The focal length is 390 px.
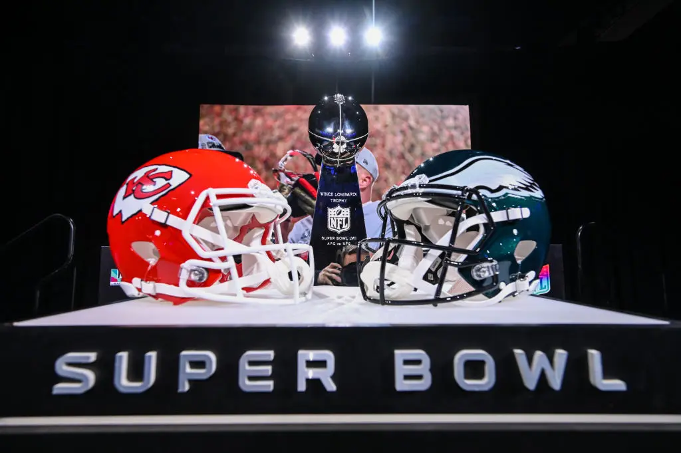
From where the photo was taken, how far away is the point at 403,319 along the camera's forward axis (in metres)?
0.82

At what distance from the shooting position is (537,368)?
681 millimetres

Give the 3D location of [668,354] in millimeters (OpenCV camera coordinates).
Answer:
(584, 229, 688)

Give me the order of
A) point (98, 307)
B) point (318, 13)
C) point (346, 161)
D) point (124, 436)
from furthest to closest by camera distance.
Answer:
1. point (318, 13)
2. point (346, 161)
3. point (98, 307)
4. point (124, 436)

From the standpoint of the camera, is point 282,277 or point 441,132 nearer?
point 282,277

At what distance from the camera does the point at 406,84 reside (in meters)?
3.61

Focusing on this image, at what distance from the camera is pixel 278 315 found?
90cm

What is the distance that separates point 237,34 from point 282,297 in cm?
282

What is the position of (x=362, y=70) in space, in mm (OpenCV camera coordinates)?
(200, -1439, 3572)

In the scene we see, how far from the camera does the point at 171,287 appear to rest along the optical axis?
1191mm

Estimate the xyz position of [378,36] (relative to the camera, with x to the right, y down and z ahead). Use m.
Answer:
(0.32, -1.62, 3.30)

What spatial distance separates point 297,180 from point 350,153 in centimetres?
55

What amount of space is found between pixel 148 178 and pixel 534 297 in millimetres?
1512

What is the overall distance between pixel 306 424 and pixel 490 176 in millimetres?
967

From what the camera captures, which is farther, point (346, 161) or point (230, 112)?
point (230, 112)

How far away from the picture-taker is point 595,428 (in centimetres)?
64

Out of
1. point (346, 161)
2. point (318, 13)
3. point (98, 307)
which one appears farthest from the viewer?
point (318, 13)

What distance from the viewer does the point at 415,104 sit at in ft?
11.9

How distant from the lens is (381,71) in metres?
3.58

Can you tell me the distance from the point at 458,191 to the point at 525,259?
336mm

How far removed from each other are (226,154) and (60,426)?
38.6 inches

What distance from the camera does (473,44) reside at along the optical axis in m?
3.43
